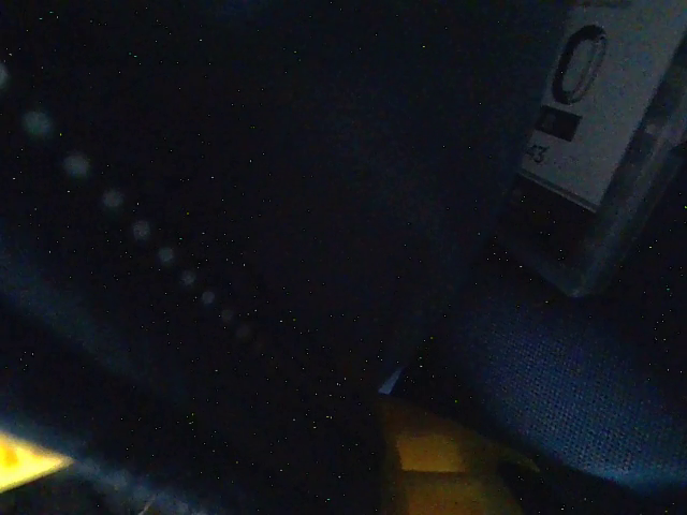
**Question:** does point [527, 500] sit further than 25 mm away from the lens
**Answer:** yes

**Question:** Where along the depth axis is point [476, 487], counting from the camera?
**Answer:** 5.8 cm

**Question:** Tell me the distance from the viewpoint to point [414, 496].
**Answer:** 5.8 cm

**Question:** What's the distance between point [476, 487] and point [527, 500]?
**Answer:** 0.7 cm

